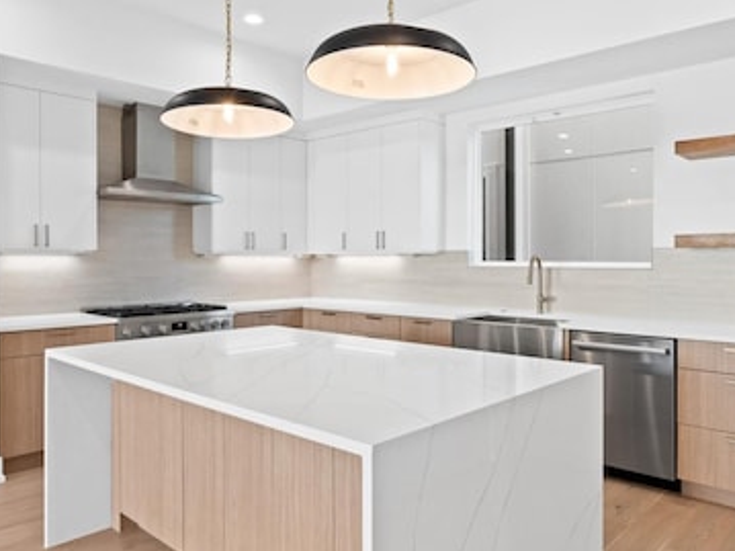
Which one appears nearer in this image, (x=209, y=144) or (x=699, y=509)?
(x=699, y=509)

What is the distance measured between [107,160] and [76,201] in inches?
26.8

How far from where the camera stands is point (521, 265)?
4751mm

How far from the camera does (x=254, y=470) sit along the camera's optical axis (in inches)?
84.7

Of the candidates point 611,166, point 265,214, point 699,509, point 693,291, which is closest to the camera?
point 699,509

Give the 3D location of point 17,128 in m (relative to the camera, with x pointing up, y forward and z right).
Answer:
(0.93, 4.05, -2.18)

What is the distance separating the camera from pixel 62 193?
4264 mm

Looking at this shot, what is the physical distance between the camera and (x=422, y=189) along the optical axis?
5005 millimetres

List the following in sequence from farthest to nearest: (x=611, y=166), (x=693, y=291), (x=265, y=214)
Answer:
1. (x=265, y=214)
2. (x=611, y=166)
3. (x=693, y=291)

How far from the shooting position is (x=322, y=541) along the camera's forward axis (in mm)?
1905

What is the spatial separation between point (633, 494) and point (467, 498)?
7.04ft

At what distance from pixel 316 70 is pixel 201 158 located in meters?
3.36

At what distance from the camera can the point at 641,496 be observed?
3.36 meters

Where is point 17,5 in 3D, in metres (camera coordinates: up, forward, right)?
(1.58, 3.74, -2.03)

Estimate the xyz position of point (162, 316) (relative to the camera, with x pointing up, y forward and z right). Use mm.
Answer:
(-279, 4516, -1422)

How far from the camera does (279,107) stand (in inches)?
102

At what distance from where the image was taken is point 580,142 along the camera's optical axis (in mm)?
4823

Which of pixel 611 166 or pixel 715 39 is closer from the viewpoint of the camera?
pixel 715 39

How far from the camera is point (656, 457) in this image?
3.39m

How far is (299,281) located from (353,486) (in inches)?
179

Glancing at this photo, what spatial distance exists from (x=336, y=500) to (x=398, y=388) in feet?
1.21

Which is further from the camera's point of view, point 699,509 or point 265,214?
point 265,214

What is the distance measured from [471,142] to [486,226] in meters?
0.69
